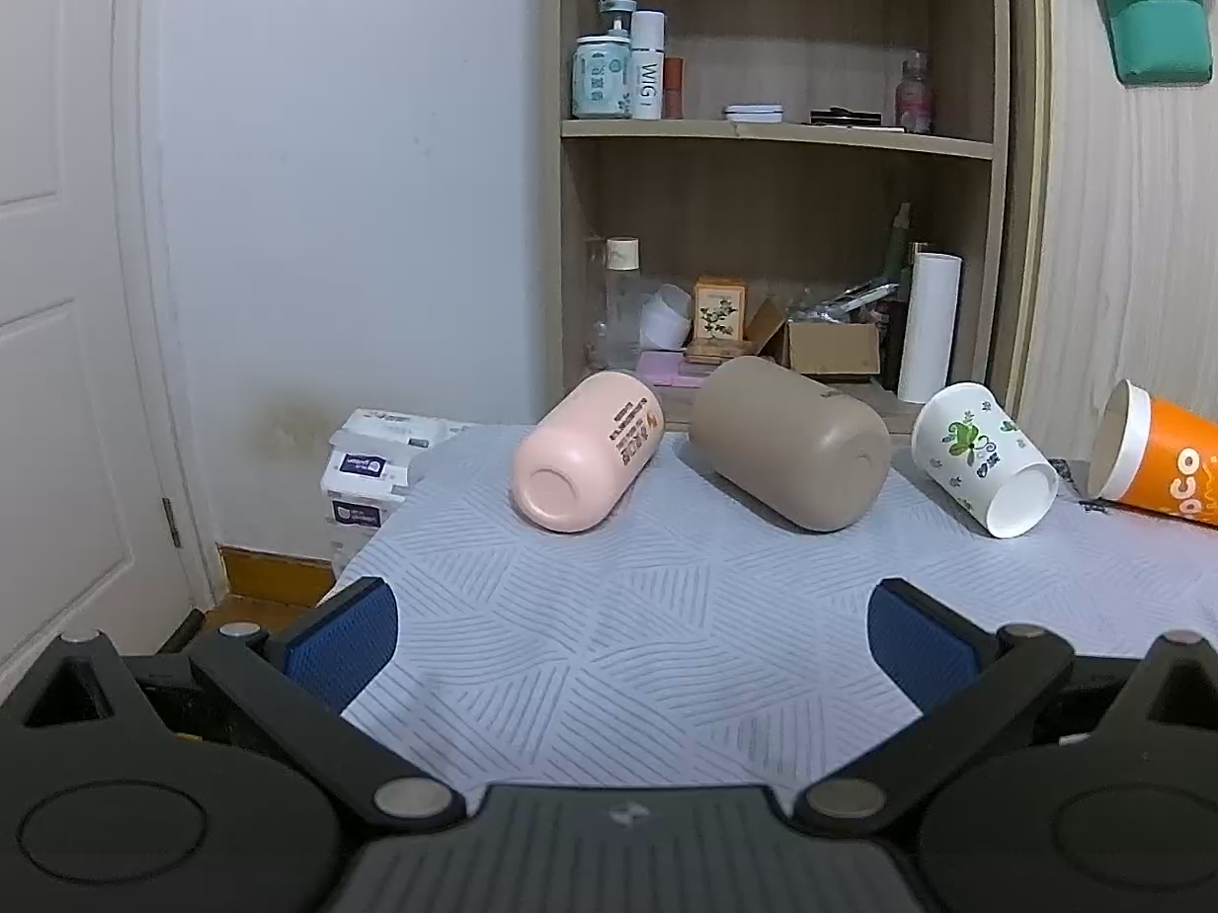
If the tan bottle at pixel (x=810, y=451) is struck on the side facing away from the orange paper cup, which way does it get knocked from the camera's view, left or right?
Right.

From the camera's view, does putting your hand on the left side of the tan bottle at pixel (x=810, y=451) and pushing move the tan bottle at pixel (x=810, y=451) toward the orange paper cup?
Yes.

